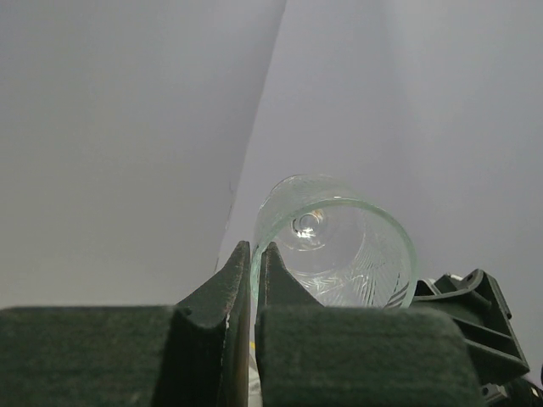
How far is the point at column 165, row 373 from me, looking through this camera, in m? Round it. 0.04 metres
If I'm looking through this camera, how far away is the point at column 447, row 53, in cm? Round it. 55 centimetres
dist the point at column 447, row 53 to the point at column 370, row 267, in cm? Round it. 53 centimetres
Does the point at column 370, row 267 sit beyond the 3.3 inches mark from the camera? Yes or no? yes
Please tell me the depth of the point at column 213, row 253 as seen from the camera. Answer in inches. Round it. 36 inches
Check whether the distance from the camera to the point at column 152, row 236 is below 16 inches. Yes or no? no
